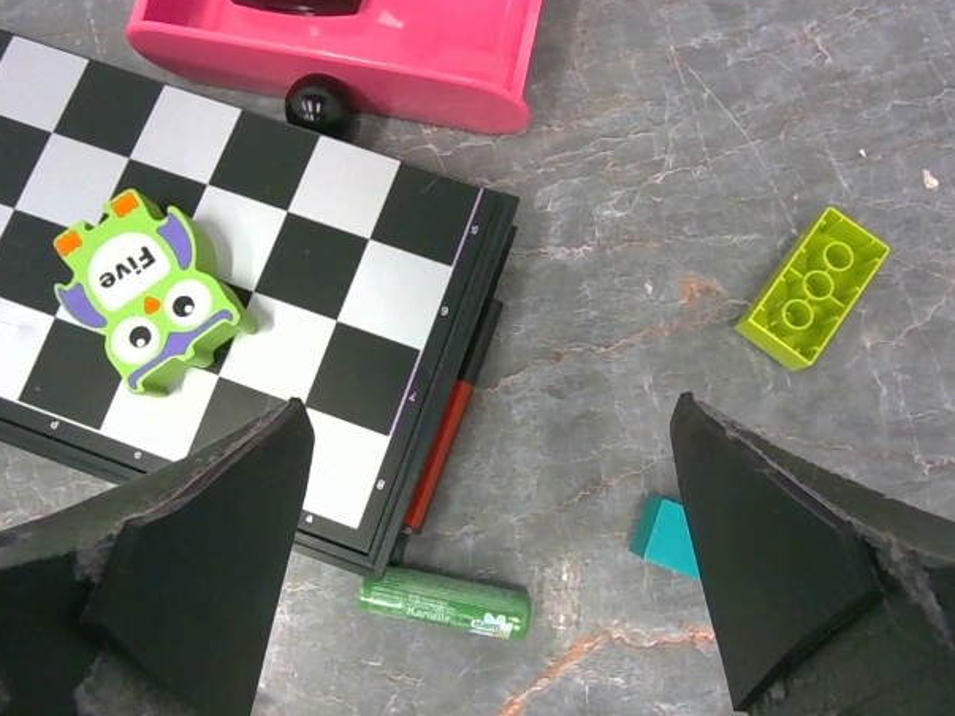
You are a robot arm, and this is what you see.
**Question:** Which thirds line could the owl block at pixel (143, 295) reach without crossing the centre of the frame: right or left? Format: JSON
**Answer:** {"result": "left"}

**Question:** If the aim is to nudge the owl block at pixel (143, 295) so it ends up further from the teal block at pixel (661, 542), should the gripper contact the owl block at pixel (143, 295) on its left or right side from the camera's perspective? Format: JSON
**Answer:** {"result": "right"}

